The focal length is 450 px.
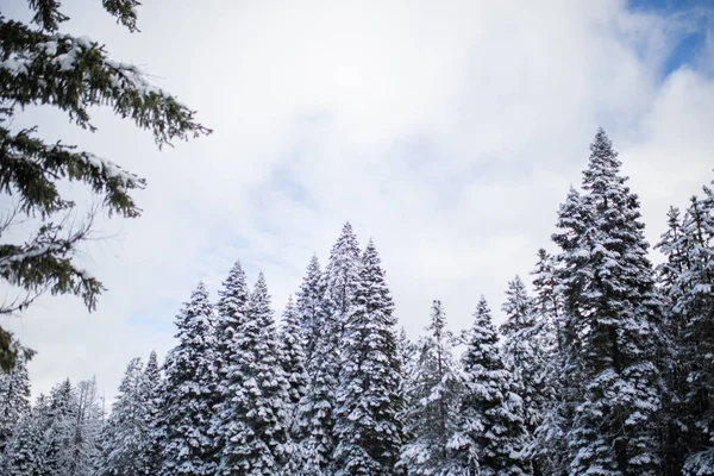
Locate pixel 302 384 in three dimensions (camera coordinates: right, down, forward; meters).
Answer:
(-3.90, 10.58, 32.22)

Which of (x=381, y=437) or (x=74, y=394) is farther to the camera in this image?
(x=74, y=394)

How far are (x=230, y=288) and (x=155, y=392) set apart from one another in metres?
19.0

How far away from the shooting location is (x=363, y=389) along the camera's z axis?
2664cm

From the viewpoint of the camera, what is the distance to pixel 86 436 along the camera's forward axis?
55.5 metres

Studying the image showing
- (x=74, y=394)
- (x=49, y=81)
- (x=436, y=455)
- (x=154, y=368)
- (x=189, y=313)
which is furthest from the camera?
(x=74, y=394)

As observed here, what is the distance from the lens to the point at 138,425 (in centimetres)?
3588

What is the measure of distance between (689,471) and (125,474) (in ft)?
116

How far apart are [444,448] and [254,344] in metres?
12.7

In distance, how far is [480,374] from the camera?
23.4 metres

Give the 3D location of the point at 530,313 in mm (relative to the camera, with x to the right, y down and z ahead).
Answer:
(10626, 4637, 27453)

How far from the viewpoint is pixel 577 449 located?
16781 millimetres

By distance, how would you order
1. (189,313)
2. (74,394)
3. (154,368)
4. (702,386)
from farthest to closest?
(74,394), (154,368), (189,313), (702,386)

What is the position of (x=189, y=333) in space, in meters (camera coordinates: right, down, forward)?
(-11.21, 6.42, 29.98)

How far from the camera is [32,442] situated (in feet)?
153

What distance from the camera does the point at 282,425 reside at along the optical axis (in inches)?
1038

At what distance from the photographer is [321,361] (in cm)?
2962

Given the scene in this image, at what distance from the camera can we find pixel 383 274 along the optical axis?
3112cm

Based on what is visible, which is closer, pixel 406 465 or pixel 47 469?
pixel 406 465

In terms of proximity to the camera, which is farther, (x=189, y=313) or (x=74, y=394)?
(x=74, y=394)

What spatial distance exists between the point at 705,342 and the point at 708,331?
1.59 ft

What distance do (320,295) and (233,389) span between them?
13.5 meters

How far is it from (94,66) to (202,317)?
26.8 metres
